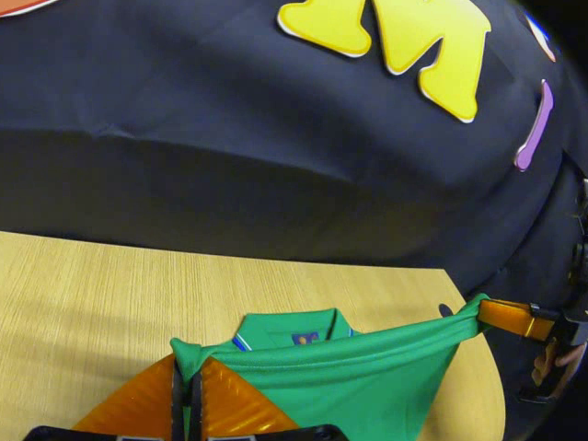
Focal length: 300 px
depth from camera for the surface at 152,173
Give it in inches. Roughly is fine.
roughly 10 inches
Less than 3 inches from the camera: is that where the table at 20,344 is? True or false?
false
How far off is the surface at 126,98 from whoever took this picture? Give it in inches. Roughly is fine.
roughly 8 inches
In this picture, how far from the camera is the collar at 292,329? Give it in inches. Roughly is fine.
roughly 13 inches
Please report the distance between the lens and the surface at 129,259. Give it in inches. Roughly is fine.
roughly 12 inches
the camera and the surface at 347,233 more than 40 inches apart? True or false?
false
